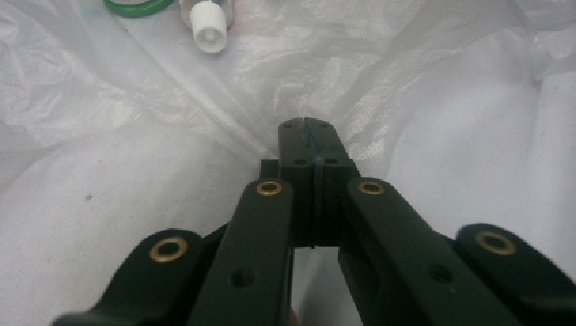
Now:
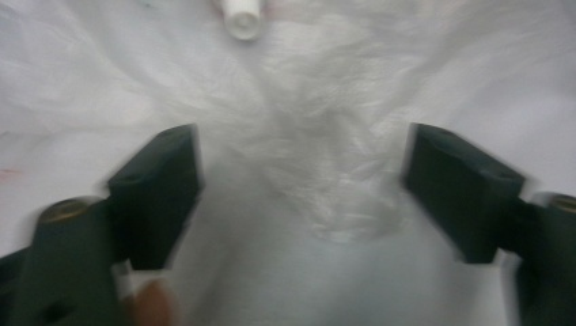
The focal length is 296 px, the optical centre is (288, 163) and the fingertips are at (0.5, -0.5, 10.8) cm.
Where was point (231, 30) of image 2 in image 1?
[200, 45]
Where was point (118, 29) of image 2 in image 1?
[101, 48]
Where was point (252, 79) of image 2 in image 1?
[222, 87]
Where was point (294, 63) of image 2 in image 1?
[260, 71]
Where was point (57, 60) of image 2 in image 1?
[47, 81]
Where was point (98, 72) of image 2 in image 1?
[86, 86]
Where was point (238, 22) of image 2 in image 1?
[205, 37]
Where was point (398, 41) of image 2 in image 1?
[354, 47]
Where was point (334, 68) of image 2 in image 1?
[296, 74]
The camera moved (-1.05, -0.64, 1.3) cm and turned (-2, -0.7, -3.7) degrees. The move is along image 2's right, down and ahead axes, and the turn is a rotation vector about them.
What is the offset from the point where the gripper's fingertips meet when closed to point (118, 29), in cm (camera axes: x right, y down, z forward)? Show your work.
In image 1: (101, 48)
Lens distortion: small
Corrected for the turn = (101, 48) rotated by (2, 0.7, 3.7) degrees = (111, 25)
Parallax in x = 111 - 118 = -7 px, too small to triangulate
Estimated depth ≈ 12.6 cm
Right of the camera = (x - centre x) * depth / focal length = (118 - 288) * 12.6 / 296 = -7.2 cm
Down from the camera = (y - centre y) * depth / focal length = (29 - 163) * 12.6 / 296 = -5.7 cm
Offset = (right, down, depth) - fingertips = (-7.2, -5.7, 12.6) - (0.5, -0.5, 10.8) = (-7.7, -5.2, 1.8) cm
Would closing now pinch that exact spot? no
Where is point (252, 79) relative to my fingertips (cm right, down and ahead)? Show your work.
In image 1: (222, 87)
Lens distortion: small
Corrected for the turn = (222, 87) rotated by (2, 0.7, 3.7) degrees = (231, 72)
Parallax in x = 231 - 252 = -21 px
Pixels from centre = 231 - 288 = -57 px
Depth = (focal length * move right - pixels from centre * move ahead) / parallax = (296 * (-1.05) - (-57) * 1.3) / (-21) = (-310.8 - (-74.1)) / (-21) = -236.7 / (-21) = 11.3 cm
Right of the camera = (x - centre x) * depth / focal length = (252 - 288) * 11.3 / 296 = -1.4 cm
Down from the camera = (y - centre y) * depth / focal length = (79 - 163) * 11.3 / 296 = -3.2 cm
Offset = (right, down, depth) - fingertips = (-1.4, -3.2, 11.3) - (0.5, -0.5, 10.8) = (-1.9, -2.7, 0.5) cm
Would closing now pinch that exact spot? no
